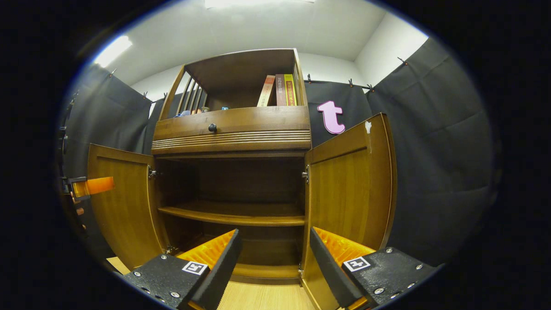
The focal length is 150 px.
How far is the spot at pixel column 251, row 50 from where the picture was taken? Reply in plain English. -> The z-distance from the camera to the spot at pixel column 251, row 50 is 0.579m.
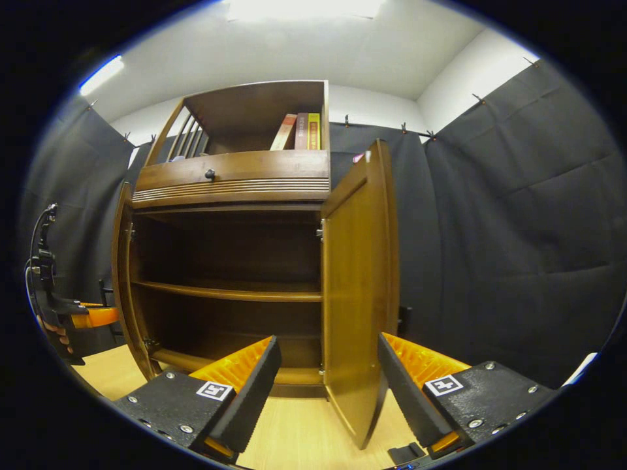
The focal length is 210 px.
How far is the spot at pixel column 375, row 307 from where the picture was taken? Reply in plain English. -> The z-distance from the camera to the spot at pixel column 375, row 307 is 0.188m.
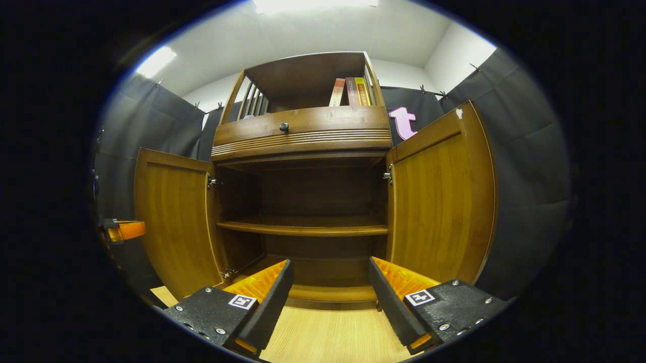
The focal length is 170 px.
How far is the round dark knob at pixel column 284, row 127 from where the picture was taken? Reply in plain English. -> The z-distance from the camera to the round dark knob at pixel column 284, row 127 is 0.411m.
